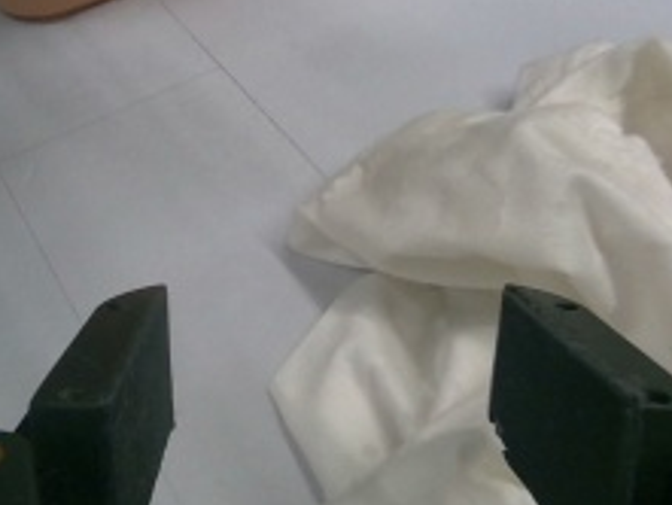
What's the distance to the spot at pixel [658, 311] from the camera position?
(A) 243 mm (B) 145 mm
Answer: B
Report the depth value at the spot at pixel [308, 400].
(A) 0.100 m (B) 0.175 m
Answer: B
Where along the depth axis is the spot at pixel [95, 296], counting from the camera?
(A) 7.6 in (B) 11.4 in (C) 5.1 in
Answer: A
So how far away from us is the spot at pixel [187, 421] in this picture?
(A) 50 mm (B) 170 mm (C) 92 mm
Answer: B
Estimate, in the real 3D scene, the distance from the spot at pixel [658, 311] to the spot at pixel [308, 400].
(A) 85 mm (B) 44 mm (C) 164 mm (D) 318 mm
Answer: A
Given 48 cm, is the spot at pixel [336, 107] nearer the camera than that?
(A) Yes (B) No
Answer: A
